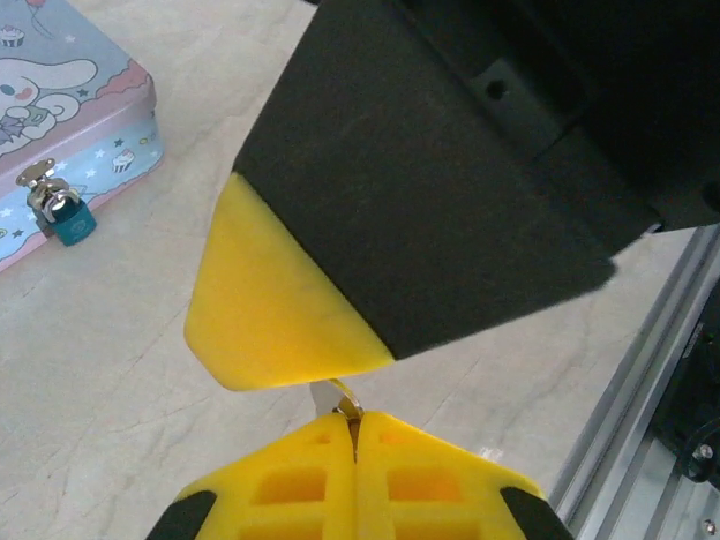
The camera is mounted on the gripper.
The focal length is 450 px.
- Tell me the distance between the camera and the spot at (x=72, y=459).
- 24.7 cm
- 20 cm — is the aluminium rail at (x=653, y=360) closer than that to the camera?
- No
- At what distance from the camera does the tin at (x=59, y=119) appear?
- 24.6 cm
- For the key at (x=337, y=397) and the tiny blue padlock at (x=69, y=217), whose distance to the camera is larger?
- The tiny blue padlock
- How far into the scene is the spot at (x=640, y=199), counting from the camera?
- 6.8 cm
- how far is the spot at (x=572, y=313) from the key at (x=337, y=397) in real life
- 33.8 cm
